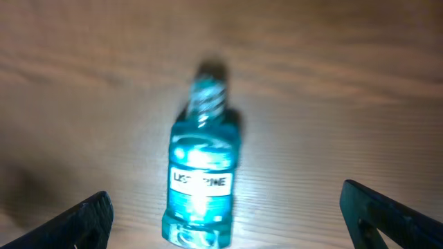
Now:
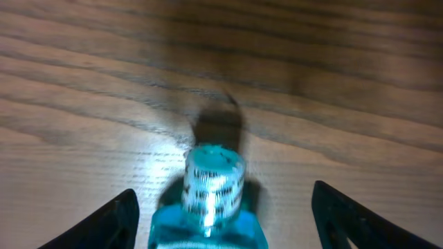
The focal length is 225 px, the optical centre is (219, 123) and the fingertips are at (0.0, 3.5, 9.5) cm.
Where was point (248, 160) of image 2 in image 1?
[232, 94]
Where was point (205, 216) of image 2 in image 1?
[199, 116]
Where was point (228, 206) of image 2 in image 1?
[212, 109]
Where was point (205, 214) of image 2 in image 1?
[199, 114]
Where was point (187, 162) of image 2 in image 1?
[191, 85]
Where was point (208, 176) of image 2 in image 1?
[200, 90]
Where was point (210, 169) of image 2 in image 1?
[202, 86]
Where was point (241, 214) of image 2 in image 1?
[225, 126]
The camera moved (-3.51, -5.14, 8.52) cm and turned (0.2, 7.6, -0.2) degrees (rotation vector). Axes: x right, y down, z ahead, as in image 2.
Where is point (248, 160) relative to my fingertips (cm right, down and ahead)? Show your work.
Same point in image 1: (232, 94)
Lens distortion: small
Without the rotation = (232, 94) rotated by (-0.2, -7.6, 0.2) degrees = (202, 95)
Parallax in y = 95 - 160 = -65 px
Pixels from centre = 95 - 123 = -28 px
Depth = (focal length · move down - pixels from centre · move ahead) / parallax = (225 · (-5.14) - (-28) · 8.52) / (-65) = (-1156.5 - (-238.56)) / (-65) = -917.94 / (-65) = 14.1 cm
Right of the camera = (x - centre x) · depth / focal length = (248 - 219) · 14.1 / 225 = 1.8 cm
Down from the camera = (y - centre y) · depth / focal length = (160 - 123) · 14.1 / 225 = 2.3 cm
Offset = (right, down, depth) - fingertips = (1.8, 2.3, 14.1) - (0.0, 3.5, 9.5) = (1.8, -1.2, 4.6) cm
Between the fingers? no
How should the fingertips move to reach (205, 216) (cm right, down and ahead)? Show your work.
Same point in image 1: (199, 116)
Lens distortion: small
Without the rotation = (199, 116) rotated by (-0.2, -7.6, 0.2) degrees = (168, 117)
Parallax in y = 117 - 216 = -99 px
Pixels from centre = 117 - 123 = -6 px
Depth = (focal length · move down - pixels from centre · move ahead) / parallax = (225 · (-5.14) - (-6) · 8.52) / (-99) = (-1156.5 - (-51.12)) / (-99) = -1105.38 / (-99) = 11.2 cm
Right of the camera = (x - centre x) · depth / focal length = (205 - 219) · 11.2 / 225 = -0.7 cm
Down from the camera = (y - centre y) · depth / focal length = (216 - 123) · 11.2 / 225 = 4.6 cm
Offset = (right, down, depth) - fingertips = (-0.7, 4.6, 11.2) - (0.0, 3.5, 9.5) = (-0.7, 1.1, 1.7) cm
Between the fingers? maybe
